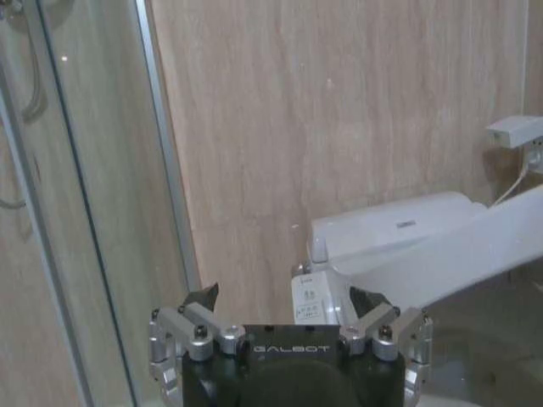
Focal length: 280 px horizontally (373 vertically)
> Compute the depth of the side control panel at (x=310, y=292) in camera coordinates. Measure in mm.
Maybe 658mm.
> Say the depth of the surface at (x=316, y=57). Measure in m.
Close to 0.807m.
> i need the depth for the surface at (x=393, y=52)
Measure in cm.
Looks like 80.9cm.
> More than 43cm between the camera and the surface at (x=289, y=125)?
Yep
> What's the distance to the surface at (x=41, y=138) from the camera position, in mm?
About 849mm from the camera.
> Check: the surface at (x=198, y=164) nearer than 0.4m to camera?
Nope
